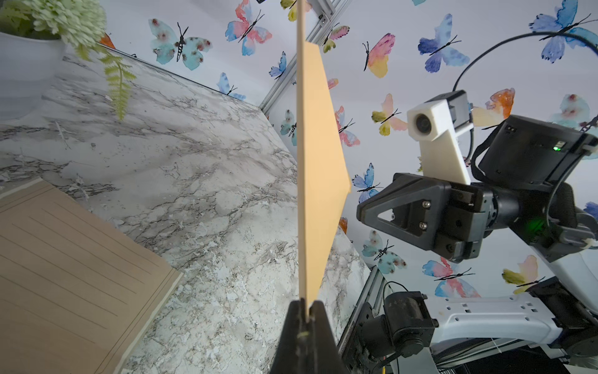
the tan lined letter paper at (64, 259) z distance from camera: 21.4 cm.
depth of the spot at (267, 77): 77.9 cm.
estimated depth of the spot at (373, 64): 69.5 cm.
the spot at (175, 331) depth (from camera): 24.3 cm.
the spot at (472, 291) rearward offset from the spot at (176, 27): 10.6 cm.
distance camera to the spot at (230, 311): 30.0 cm.
